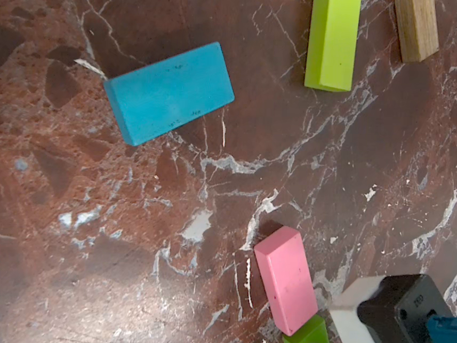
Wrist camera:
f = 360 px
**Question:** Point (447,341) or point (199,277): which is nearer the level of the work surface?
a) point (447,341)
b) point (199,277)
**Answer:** b) point (199,277)

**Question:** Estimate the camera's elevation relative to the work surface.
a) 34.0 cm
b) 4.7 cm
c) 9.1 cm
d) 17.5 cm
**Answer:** d) 17.5 cm

